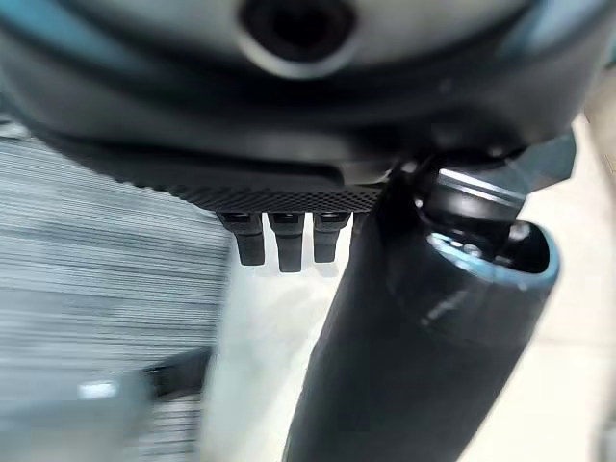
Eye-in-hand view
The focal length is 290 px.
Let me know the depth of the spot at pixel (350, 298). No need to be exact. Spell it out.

seventy-eight millimetres

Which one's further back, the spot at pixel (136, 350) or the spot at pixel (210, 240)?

the spot at pixel (210, 240)

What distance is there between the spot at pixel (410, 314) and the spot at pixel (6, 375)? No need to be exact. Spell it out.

six hundred sixty-five millimetres

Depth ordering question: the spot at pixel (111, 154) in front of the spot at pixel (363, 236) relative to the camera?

yes

